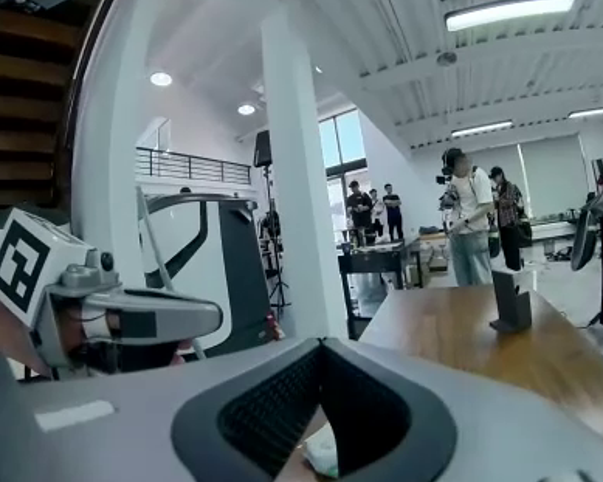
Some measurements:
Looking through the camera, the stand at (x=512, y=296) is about 0.46 meters away.
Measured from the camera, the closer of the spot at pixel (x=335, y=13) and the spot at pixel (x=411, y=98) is the spot at pixel (x=335, y=13).
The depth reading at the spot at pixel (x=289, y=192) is 1.27 meters.
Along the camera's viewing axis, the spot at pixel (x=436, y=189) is 4.54 meters out.
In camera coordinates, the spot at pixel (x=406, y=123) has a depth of 3.82 meters.
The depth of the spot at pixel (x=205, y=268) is 1.19 meters.
